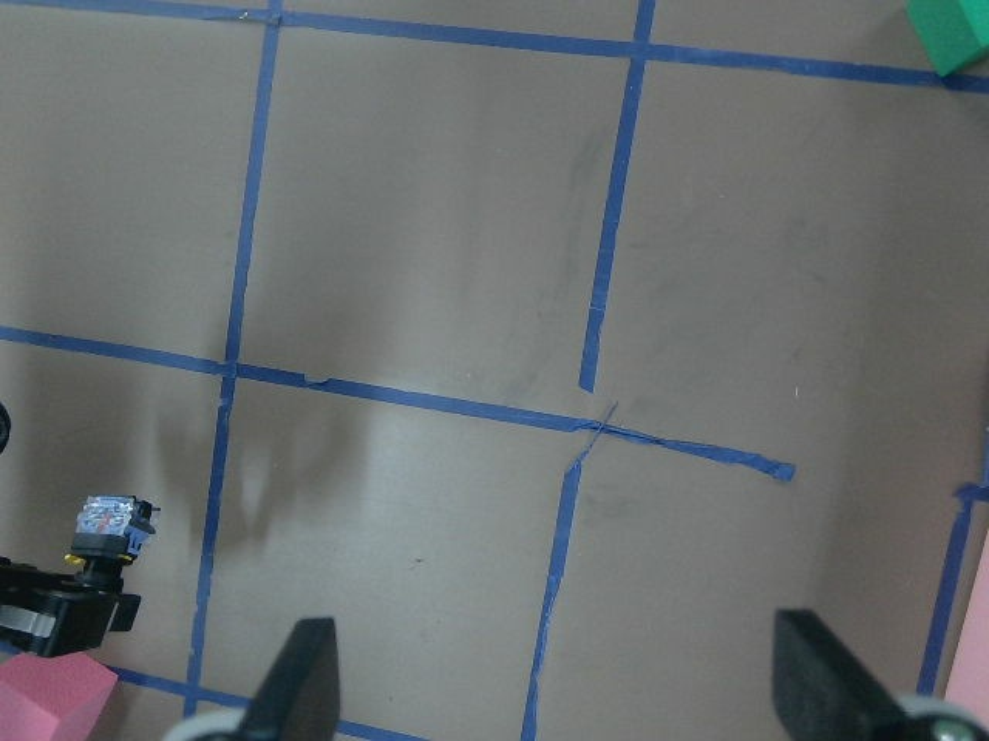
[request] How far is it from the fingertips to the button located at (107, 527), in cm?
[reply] ~31.1 centimetres
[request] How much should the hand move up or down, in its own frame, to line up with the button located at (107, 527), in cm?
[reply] down by 4.7 centimetres
